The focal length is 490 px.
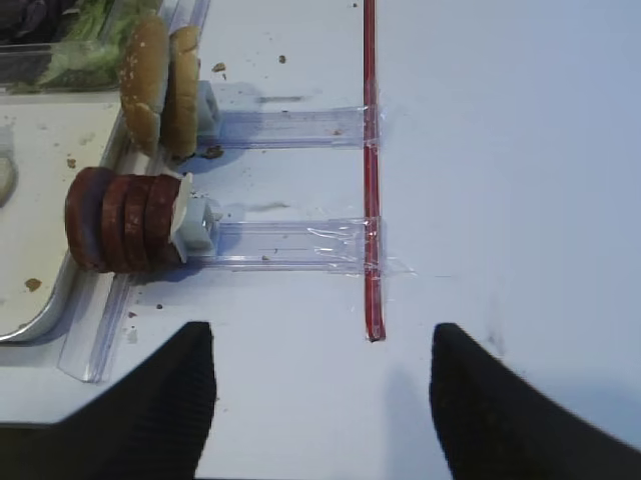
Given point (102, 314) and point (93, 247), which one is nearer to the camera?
point (93, 247)

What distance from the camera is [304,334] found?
29.9 cm

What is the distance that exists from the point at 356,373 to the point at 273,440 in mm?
58

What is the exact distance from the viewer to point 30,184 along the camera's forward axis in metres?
0.378

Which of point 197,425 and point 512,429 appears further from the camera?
point 197,425

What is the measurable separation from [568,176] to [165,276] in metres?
0.288

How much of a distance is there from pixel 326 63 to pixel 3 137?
0.911 feet

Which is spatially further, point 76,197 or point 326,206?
point 326,206

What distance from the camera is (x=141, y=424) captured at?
77 mm

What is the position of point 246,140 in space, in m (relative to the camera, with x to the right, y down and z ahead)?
(-0.061, -0.068, 0.390)

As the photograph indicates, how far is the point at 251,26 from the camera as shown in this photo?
470mm

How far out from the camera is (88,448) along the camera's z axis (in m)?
0.068

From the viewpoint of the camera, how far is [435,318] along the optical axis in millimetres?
299

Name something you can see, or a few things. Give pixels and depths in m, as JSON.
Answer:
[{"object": "sesame buns", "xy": [159, 86], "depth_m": 0.301}, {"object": "meat patties", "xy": [120, 220], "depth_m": 0.285}]

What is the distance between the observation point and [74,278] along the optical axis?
322 millimetres

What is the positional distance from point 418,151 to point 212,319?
19.3 cm

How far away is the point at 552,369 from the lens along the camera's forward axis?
27.8 cm

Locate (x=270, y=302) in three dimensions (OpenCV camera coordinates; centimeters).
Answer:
(-3.3, 5.0, 31.3)
